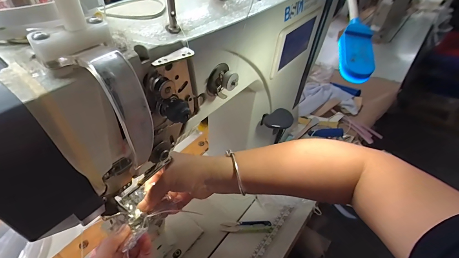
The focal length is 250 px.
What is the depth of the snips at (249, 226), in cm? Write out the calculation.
Opposite edges: (220, 226), (271, 226)
Actual size ≈ 10.6 cm
Size in the image = 271 − 220 = 51 px
Depth = focal length × actual size ÷ size in the image = 250 × 10.6 ÷ 51 = 52.0 cm
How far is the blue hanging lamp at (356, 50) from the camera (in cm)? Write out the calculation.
Opposite edges: (355, 17), (357, 83)
Actual size ≈ 6.3 cm
Size in the image = √((357 − 355)² + (83 − 17)²) = 66 px
Depth = focal length × actual size ÷ size in the image = 250 × 6.3 ÷ 66 = 23.9 cm
